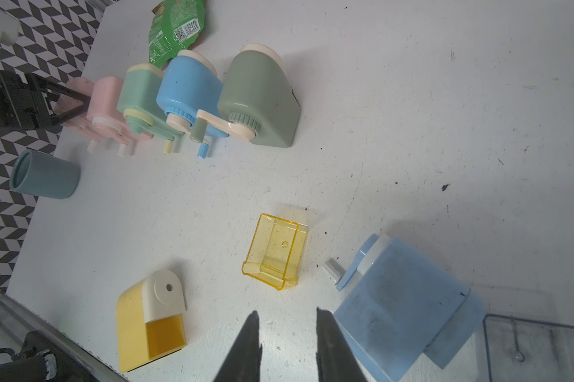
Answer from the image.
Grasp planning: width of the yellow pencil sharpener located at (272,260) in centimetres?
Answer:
5.4 cm.
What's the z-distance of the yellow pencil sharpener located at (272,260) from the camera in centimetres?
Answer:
23.1 cm.
